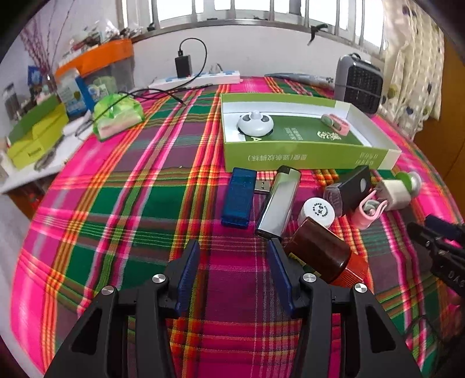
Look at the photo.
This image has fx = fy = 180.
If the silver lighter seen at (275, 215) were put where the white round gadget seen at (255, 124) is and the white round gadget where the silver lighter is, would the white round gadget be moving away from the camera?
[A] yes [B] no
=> [B]
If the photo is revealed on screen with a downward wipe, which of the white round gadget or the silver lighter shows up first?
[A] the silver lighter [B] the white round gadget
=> [B]
